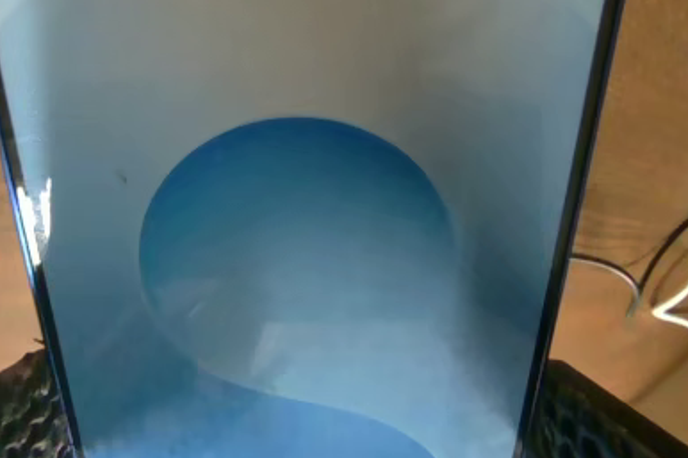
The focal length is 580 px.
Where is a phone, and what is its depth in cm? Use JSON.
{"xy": [298, 41], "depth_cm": 6.6}
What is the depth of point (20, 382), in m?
0.080
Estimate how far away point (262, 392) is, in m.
0.088
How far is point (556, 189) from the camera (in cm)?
7.5
